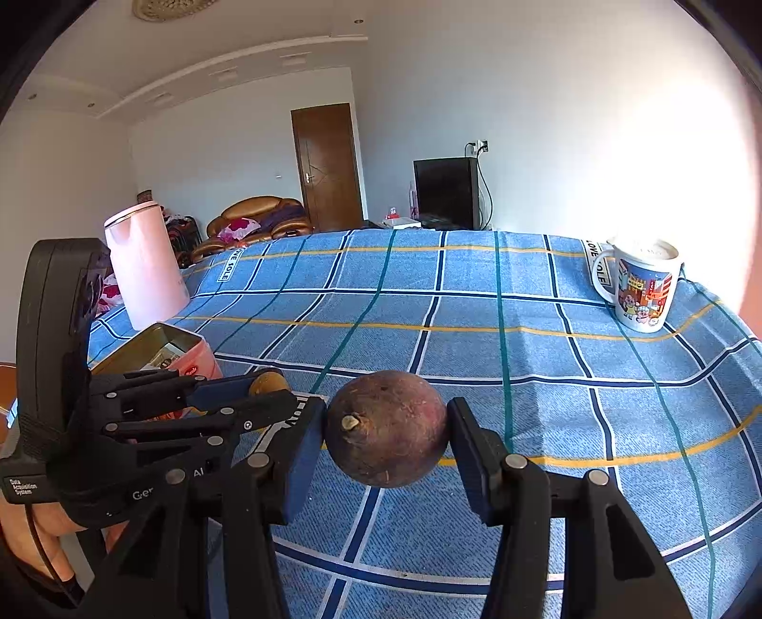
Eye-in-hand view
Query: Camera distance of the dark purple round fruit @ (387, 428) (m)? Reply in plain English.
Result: Relative to the camera, the dark purple round fruit @ (387, 428) sits at a depth of 0.095 metres.
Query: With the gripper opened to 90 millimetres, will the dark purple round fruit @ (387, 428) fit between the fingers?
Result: yes
